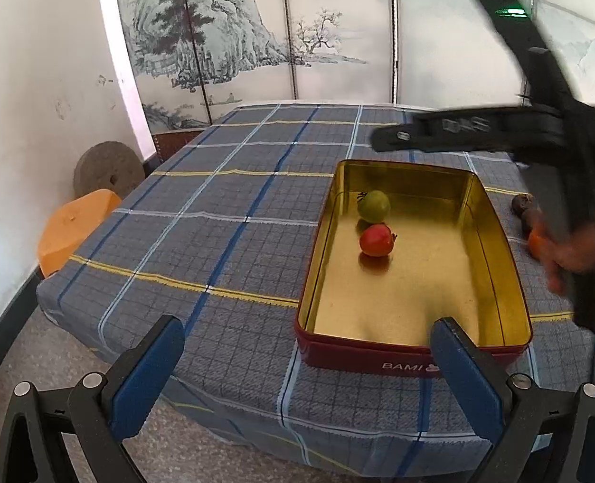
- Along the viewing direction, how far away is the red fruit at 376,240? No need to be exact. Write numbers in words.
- twenty-seven centimetres
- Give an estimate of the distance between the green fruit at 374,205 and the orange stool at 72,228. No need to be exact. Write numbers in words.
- eighty-three centimetres
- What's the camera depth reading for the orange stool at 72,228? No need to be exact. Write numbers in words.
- sixty-seven centimetres
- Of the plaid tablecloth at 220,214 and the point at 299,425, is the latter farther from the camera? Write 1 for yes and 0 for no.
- 0
